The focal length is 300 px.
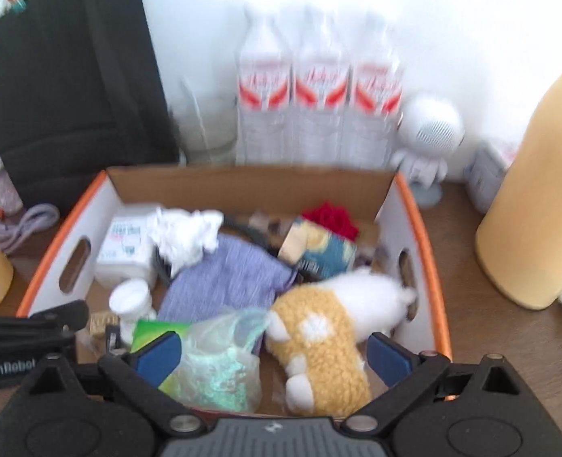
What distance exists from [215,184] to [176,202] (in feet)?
0.194

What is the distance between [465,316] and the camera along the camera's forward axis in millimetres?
251

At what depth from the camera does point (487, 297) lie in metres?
0.265

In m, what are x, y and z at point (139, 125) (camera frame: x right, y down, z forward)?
(-0.166, -0.127, 0.317)

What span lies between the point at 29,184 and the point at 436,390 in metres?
0.520

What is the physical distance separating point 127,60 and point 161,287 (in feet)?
0.838

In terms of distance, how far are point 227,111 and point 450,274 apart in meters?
0.321

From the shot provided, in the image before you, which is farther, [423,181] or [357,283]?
[423,181]

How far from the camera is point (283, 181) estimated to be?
12.18 inches

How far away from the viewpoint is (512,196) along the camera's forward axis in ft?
0.795

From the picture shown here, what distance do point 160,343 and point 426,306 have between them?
0.588 feet

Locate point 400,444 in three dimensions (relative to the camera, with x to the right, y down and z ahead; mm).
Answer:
(23, 40, 43)

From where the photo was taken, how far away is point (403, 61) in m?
0.308

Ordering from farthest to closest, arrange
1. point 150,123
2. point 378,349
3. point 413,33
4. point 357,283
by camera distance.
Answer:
point 150,123 → point 413,33 → point 357,283 → point 378,349

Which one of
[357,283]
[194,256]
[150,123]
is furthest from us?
[150,123]

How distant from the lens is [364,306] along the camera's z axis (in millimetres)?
211

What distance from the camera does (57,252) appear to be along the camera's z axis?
0.761 ft

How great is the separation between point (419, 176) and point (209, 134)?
271 mm

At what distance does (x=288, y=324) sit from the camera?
19.4 centimetres

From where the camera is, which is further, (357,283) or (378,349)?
(357,283)

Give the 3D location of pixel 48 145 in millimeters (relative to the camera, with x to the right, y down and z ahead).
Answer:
(-297, -119, 294)

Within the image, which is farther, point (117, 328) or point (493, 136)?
point (493, 136)

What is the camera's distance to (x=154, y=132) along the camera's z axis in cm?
35.5
